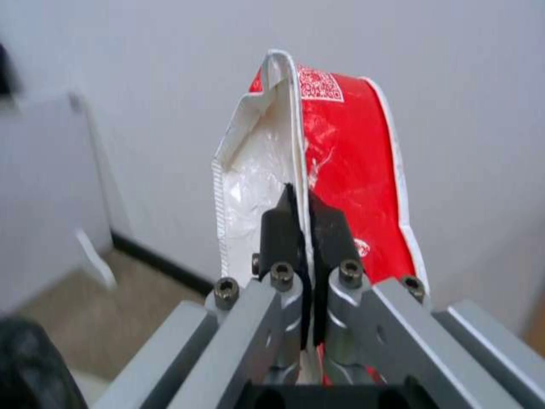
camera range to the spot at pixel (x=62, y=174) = 79.4 cm
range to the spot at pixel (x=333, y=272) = 9.1 cm
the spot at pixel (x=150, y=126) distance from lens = 73.3 cm
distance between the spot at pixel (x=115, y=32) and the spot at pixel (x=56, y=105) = 24.8 cm
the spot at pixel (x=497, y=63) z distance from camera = 37.7 cm
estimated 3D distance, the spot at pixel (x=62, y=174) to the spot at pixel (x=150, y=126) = 30.5 cm
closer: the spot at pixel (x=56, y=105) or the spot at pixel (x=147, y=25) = the spot at pixel (x=147, y=25)
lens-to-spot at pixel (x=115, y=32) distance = 67.9 cm
